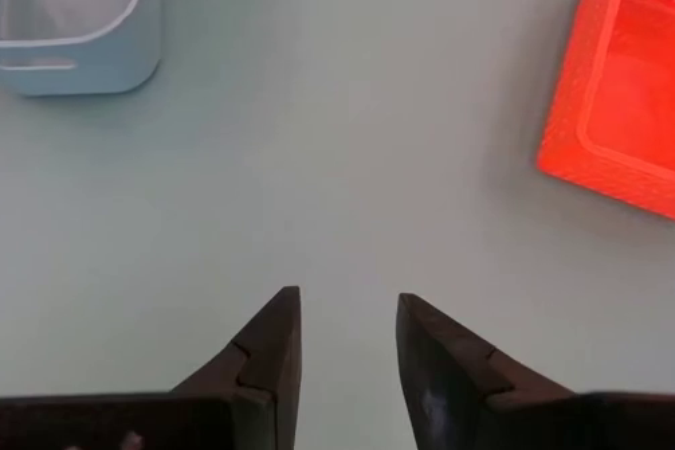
**Quick check: fingertips to the orange slotted plastic basket @ [638, 143], along the approach axis, how far, in inches?**
6.0 inches

**right of the claw: the orange slotted plastic basket @ [638, 143]? Yes or no?**
yes

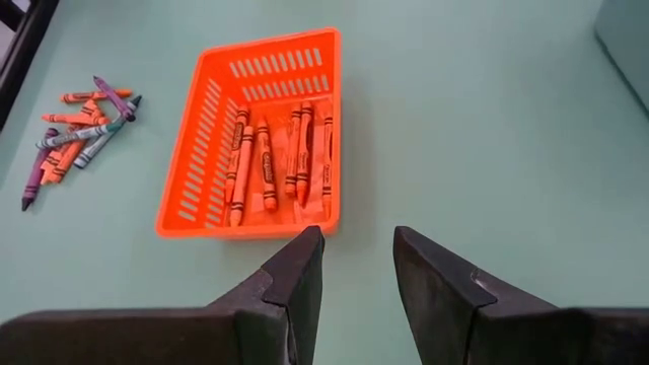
**Quick check: fingertips to the orange crayon @ [262, 130], along the approach axis, how far, in inches?**
7.4 inches

**right of the claw: the orange tray @ [274, 72]? Yes or no?**
no

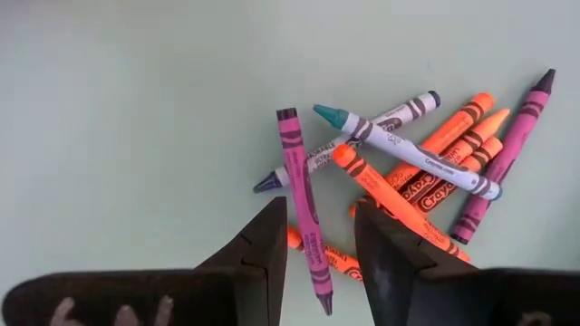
**Quick check: fingertips to the purple crayon @ [288, 123], along the approach axis, how far, in inches?**
0.8 inches

**right of the claw: the purple crayon @ [288, 123]? Yes or no?**
no

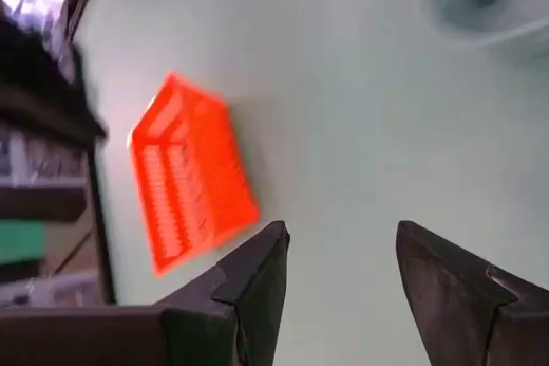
**Quick check: fingertips to the orange basket @ [200, 150], along the approach axis, how far, in inches?**
6.8 inches

**right of the claw: the orange basket @ [200, 150]? Yes or no?**
no

